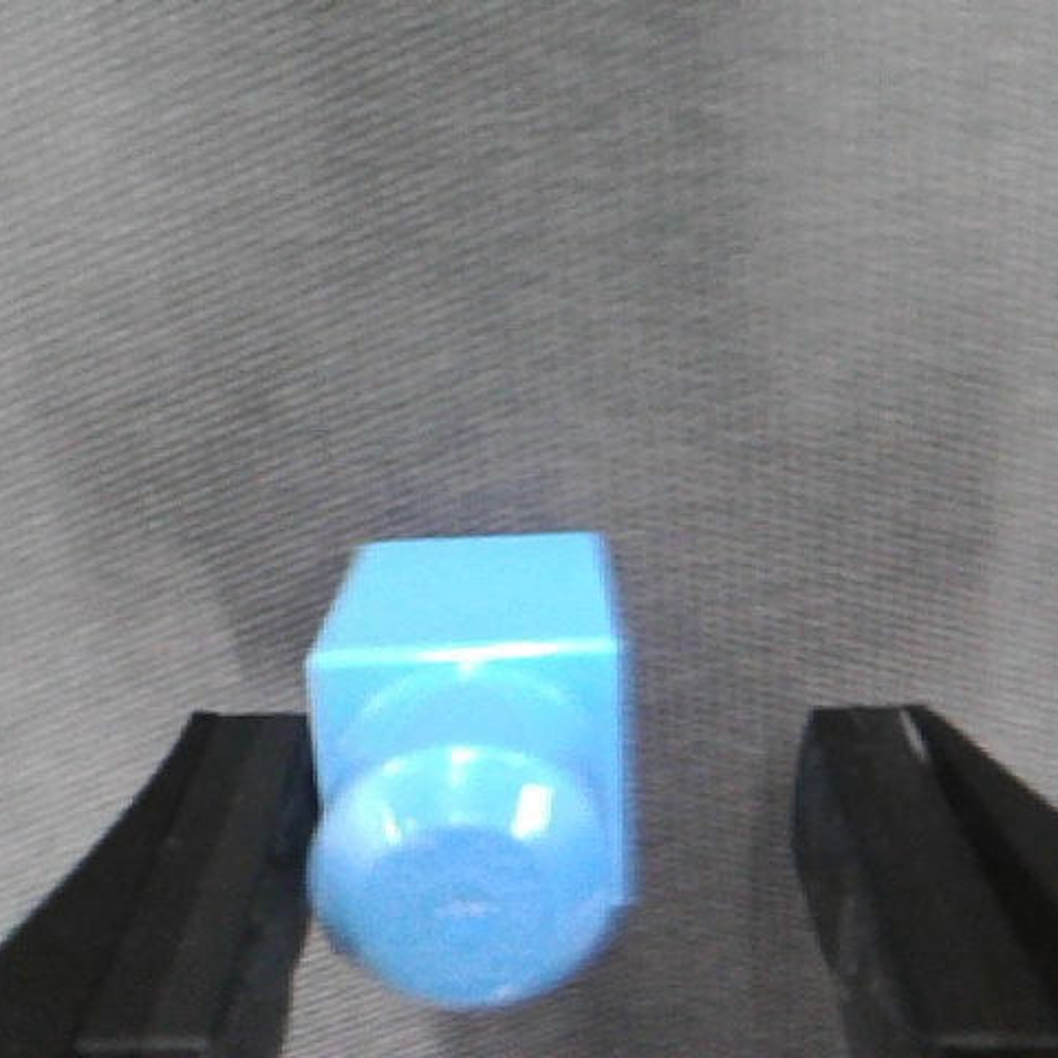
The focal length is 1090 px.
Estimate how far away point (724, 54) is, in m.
0.124
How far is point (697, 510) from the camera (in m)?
0.139
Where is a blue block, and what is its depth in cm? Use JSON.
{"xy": [472, 869], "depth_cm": 8.9}
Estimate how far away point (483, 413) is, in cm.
13.6
